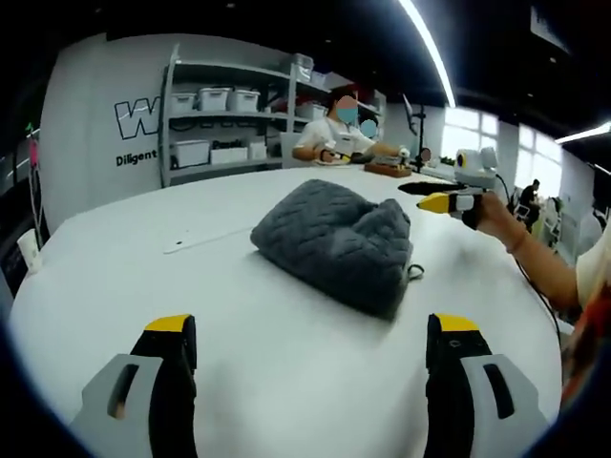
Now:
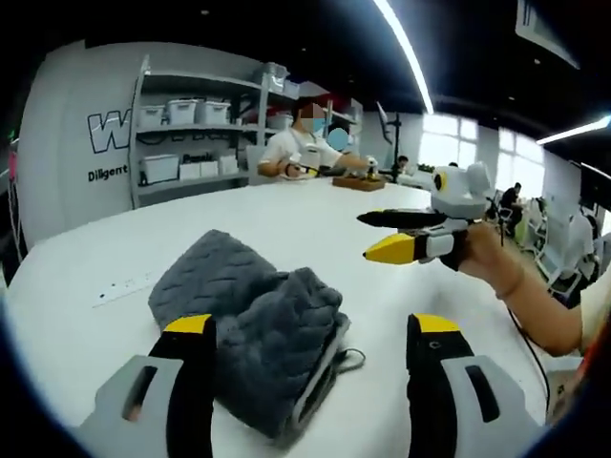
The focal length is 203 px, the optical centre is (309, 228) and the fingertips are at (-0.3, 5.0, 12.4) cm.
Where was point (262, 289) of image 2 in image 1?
[365, 210]
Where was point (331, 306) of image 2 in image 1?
[408, 224]
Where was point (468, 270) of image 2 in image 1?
[483, 229]
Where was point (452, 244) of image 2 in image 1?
[472, 203]
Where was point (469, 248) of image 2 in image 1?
[483, 210]
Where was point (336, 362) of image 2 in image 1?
[408, 271]
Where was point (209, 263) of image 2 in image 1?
[320, 196]
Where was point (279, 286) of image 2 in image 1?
[374, 209]
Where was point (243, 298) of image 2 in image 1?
[354, 215]
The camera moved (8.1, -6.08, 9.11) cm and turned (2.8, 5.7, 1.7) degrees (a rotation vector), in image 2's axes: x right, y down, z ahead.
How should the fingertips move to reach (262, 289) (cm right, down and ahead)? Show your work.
Same point in image 1: (365, 210)
Lens distortion: small
Corrected for the turn = (365, 210) rotated by (-2.8, -5.7, -1.7) degrees = (343, 219)
Disparity in x = 343 - 262 = 81 px
Pixels from centre = 343 - 309 = 34 px
Depth = (focal length × move right - pixels from centre × move ahead) / disparity = (203 × 8.1 - 34 × 9.11) / 81 = (1644.3 - 309.74) / 81 = 1334.56 / 81 = 16.5 cm
Right of the camera ≈ -4.0 cm
Down from the camera ≈ 5.2 cm
Offset = (right, down, depth) - fingertips = (-4.0, 5.2, 16.5) - (-0.3, 5.0, 12.4) = (-3.7, 0.2, 4.1) cm
Would closing now pinch that exact spot? no
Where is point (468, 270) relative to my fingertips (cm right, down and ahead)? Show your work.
Same point in image 1: (483, 229)
Lens distortion: too large to triangulate
Depth by eye ≈ 20.4 cm
Right of the camera ≈ 21.0 cm
Down from the camera ≈ 5.6 cm
Offset = (right, down, depth) - fingertips = (21.0, 5.6, 20.4) - (-0.3, 5.0, 12.4) = (21.3, 0.6, 8.0) cm
Would closing now pinch that exact spot? no
